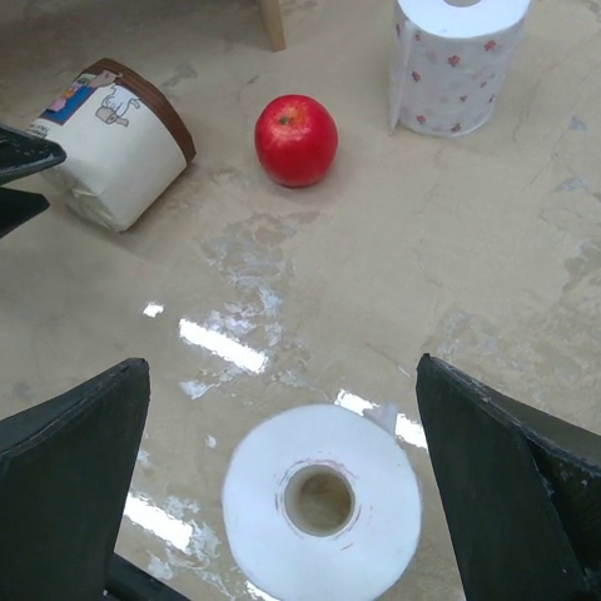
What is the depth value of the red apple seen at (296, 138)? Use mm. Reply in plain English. Relative to the camera, the red apple seen at (296, 138) sits at a depth of 423 mm.
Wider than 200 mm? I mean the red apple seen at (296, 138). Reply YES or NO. NO
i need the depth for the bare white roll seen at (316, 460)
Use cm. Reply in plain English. Relative to the camera, the bare white roll seen at (316, 460) sits at a depth of 27.8 cm.
